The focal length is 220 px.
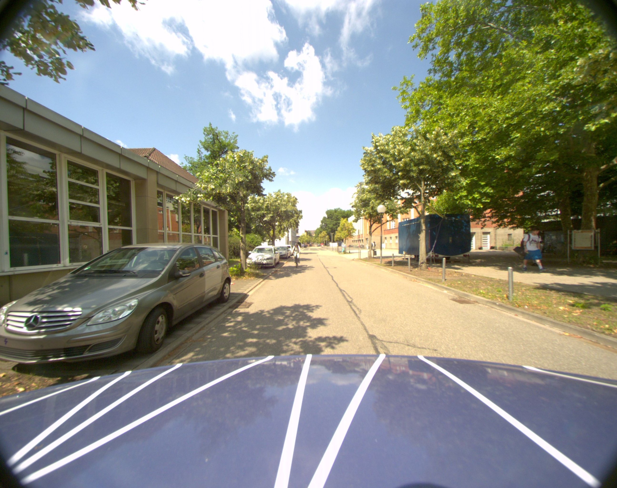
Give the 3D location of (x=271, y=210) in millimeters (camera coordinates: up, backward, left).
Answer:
(2946, -18063, 3180)

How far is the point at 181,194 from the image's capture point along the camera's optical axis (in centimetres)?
1028

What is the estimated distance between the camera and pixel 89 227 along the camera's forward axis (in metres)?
6.56

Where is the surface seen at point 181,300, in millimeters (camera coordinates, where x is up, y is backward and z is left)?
(-964, -3866, 2278)

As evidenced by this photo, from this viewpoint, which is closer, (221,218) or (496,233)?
(221,218)

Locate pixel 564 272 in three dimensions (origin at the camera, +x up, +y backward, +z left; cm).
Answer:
(-105, -872, -1024)

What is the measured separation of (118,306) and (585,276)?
13.3 meters

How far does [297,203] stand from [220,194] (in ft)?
83.7

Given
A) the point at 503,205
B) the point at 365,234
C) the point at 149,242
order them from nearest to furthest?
the point at 149,242 → the point at 503,205 → the point at 365,234

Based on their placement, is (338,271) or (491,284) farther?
(338,271)

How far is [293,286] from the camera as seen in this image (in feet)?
28.7

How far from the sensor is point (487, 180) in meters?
9.27

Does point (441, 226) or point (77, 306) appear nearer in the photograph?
point (77, 306)

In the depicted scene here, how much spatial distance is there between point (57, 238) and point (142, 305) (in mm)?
5198

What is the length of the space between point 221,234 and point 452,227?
1528 centimetres

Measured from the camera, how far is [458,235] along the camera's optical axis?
13011 millimetres

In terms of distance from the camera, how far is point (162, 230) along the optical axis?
9.82m

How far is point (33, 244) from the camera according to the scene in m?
5.44

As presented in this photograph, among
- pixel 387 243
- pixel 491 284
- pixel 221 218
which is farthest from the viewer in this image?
pixel 387 243

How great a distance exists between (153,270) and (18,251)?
4.16 m

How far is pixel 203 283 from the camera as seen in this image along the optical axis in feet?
15.4

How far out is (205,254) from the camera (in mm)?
5420

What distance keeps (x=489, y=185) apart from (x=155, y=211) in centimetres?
1415
